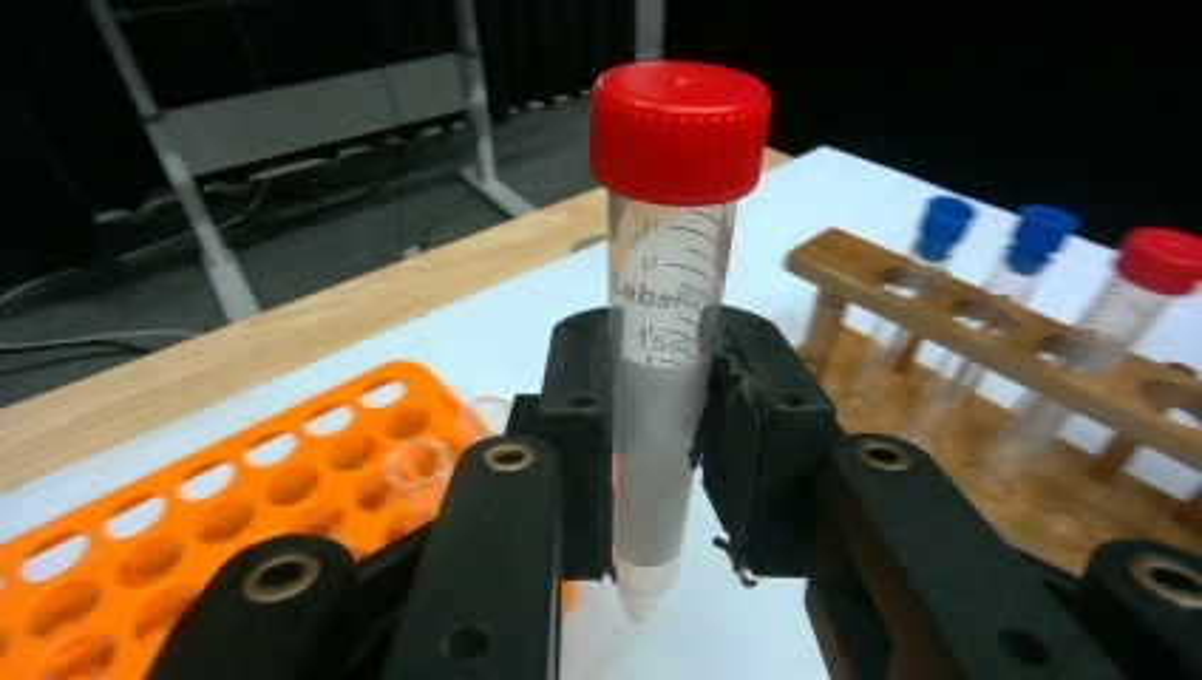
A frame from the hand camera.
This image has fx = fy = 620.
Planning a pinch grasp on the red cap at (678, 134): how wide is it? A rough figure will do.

approximately 0.02 meters

